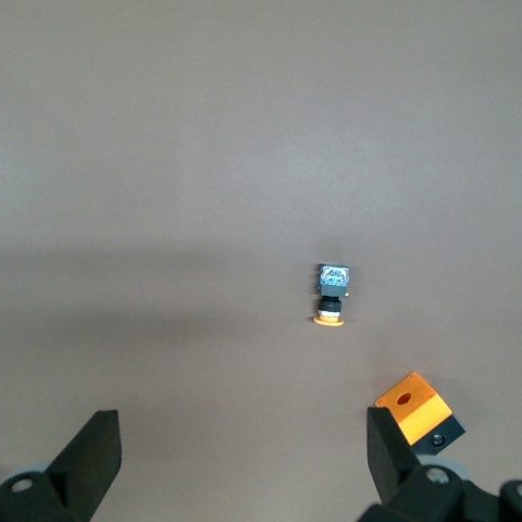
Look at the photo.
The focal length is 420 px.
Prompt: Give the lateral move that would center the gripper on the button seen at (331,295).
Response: right by 91 mm

